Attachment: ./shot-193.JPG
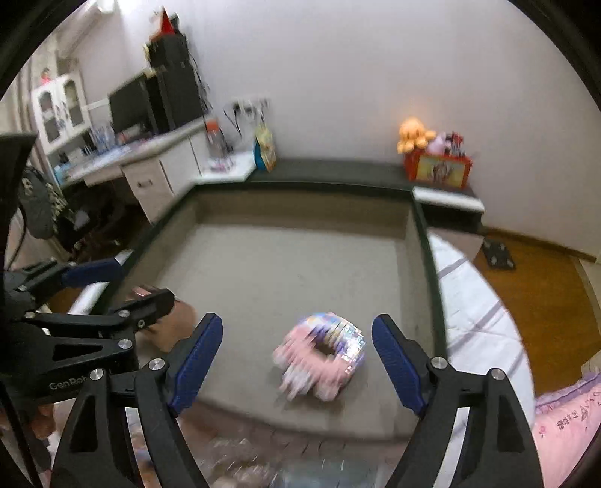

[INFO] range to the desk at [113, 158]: 36.4 inches
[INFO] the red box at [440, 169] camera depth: 34.7 inches
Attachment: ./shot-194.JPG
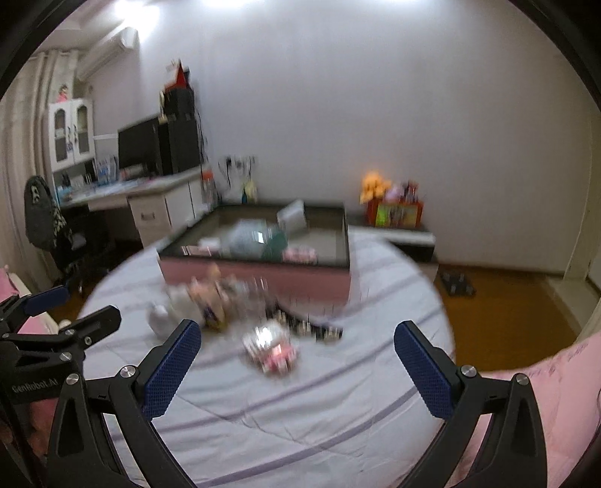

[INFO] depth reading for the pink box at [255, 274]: 11.3 inches
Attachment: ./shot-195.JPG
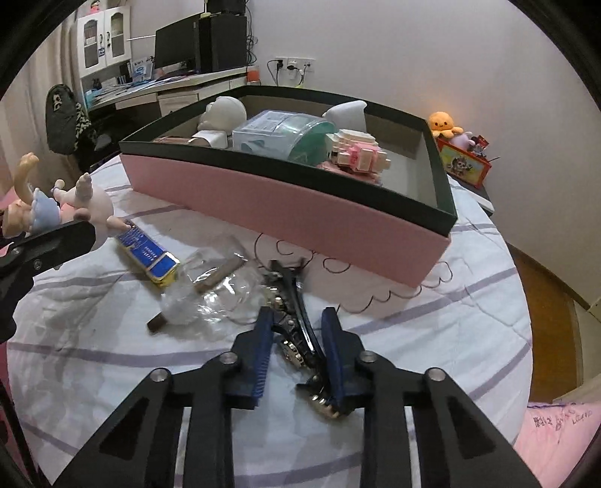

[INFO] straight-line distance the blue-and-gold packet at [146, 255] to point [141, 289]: 0.9 inches
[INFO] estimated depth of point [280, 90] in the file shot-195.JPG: 10.9 inches
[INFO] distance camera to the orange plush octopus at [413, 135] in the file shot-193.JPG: 33.5 inches
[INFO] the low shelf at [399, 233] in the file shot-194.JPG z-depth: 47.6 inches
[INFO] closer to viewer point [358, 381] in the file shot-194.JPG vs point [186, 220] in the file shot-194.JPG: point [358, 381] in the file shot-194.JPG
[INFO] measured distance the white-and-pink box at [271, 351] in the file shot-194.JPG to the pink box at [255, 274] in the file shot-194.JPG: 4.4 inches
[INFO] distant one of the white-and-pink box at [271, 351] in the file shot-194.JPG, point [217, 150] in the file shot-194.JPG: point [217, 150] in the file shot-194.JPG
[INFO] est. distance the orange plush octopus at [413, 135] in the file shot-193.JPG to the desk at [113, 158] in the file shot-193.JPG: 62.3 inches
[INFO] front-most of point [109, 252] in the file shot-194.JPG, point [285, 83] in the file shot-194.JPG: point [285, 83] in the file shot-194.JPG
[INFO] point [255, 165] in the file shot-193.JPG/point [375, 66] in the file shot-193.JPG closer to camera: point [375, 66] in the file shot-193.JPG
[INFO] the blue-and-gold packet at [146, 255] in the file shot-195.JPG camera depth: 5.0 inches
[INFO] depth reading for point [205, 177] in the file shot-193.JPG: 43.3 inches
